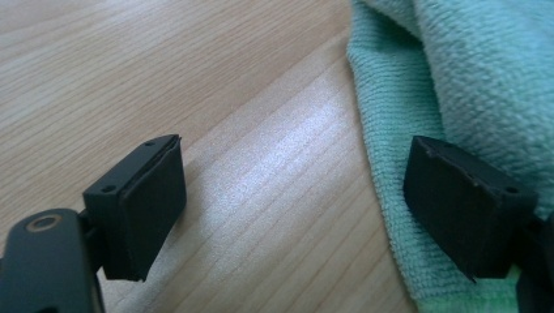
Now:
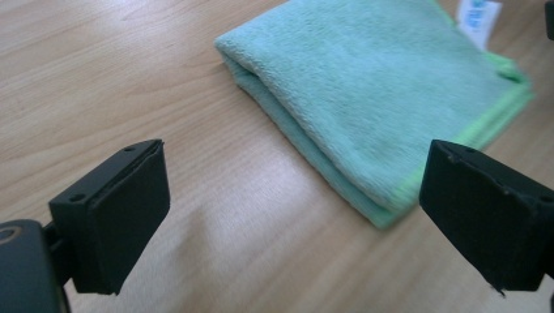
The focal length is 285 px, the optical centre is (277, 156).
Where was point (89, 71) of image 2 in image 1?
out of view
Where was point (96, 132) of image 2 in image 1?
[36, 24]
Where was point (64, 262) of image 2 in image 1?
on the gripper
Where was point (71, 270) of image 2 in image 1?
on the gripper
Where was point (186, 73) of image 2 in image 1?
out of view
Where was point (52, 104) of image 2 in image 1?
out of view
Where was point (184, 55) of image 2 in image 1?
out of view
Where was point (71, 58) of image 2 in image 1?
out of view
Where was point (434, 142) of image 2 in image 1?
on the gripper
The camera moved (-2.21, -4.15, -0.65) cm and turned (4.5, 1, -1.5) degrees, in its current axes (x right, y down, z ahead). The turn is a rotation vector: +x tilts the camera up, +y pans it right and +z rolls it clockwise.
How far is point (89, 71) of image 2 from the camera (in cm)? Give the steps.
In image 1: out of view, so can't triangulate
Estimated depth ≈ 15.4 cm
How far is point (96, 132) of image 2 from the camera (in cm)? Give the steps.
In image 1: (36, 24)
Lens distortion: small
With the camera's turn undone = (36, 24) rotated by (-4.5, -1, 1.5) degrees = (39, 42)
Disparity in y = 42 - 132 = -90 px
Pixels from centre = 42 - 156 = -114 px
Depth = (focal length · move down - pixels from centre · move ahead) / disparity = (285 · (-4.15) - (-114) · (-0.65)) / (-90) = (-1182.75 - 74.1) / (-90) = -1256.85 / (-90) = 14.0 cm
